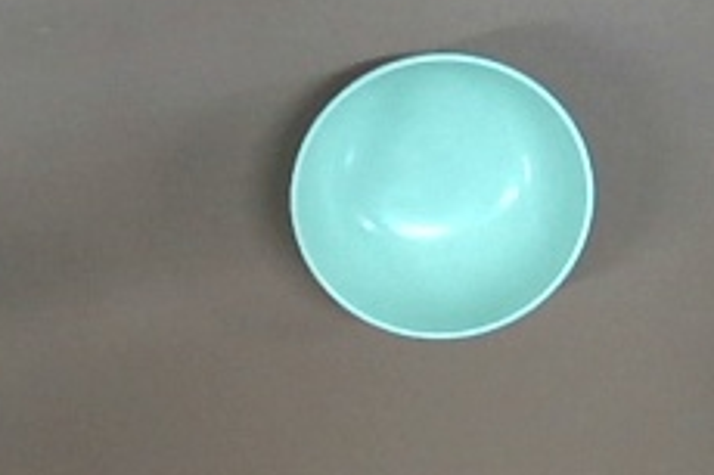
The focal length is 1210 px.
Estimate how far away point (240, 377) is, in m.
0.62
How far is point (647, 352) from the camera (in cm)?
61.1
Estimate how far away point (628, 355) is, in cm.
61.2
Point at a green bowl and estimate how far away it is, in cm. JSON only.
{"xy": [442, 175], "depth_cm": 58.5}
